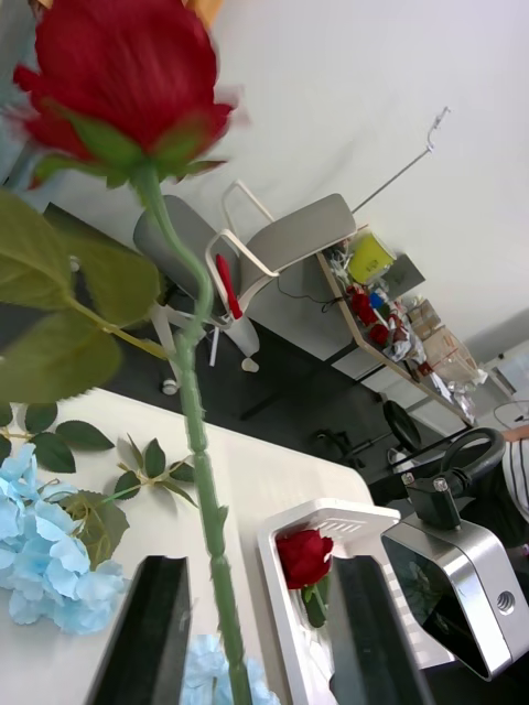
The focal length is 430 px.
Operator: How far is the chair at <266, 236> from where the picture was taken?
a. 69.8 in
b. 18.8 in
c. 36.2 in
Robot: a
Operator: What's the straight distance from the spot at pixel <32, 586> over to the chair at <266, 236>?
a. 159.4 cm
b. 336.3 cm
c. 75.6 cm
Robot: a
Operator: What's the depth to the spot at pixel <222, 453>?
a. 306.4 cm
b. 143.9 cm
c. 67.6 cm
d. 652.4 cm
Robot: c
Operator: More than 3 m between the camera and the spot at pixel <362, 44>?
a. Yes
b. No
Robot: b
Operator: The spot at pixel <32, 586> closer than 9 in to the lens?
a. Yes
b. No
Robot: b
